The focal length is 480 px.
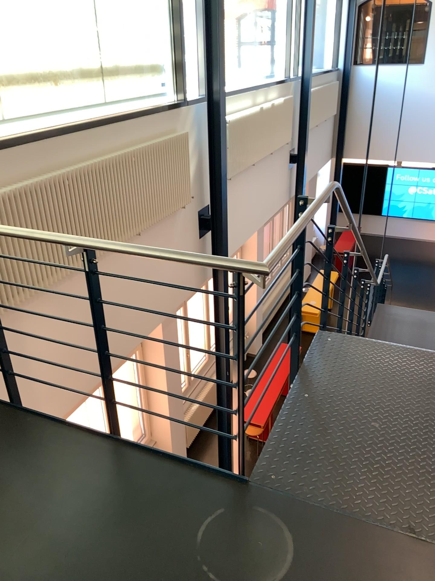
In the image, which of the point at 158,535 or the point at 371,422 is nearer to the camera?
the point at 158,535

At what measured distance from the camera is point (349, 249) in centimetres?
356

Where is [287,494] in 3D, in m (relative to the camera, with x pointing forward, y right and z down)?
(1.91, 0.28, 0.84)

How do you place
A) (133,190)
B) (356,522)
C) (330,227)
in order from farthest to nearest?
(133,190) > (330,227) > (356,522)

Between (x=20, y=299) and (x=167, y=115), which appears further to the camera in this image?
(x=167, y=115)

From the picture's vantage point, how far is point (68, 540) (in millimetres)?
1758

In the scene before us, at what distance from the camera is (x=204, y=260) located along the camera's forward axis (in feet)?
5.27

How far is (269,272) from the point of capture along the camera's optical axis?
1.64m

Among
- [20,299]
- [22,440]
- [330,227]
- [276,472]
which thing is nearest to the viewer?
[276,472]

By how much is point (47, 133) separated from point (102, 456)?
2319mm

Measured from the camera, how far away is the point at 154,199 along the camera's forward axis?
4.57 metres

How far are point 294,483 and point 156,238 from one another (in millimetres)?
3148

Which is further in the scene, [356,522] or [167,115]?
[167,115]

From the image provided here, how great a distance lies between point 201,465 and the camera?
2.08m

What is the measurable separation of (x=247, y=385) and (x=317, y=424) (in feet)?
1.56

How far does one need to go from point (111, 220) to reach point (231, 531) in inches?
109

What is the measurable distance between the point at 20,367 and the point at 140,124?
244 cm

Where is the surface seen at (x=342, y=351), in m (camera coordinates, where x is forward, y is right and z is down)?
(2.81, 0.74, 0.40)

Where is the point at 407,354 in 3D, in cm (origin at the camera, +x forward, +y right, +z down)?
(278, 111, 40)

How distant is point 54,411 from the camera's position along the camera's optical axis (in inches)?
134

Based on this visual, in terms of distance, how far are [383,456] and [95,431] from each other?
131cm

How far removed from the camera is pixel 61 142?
3486 mm

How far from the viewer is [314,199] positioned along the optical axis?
232 centimetres
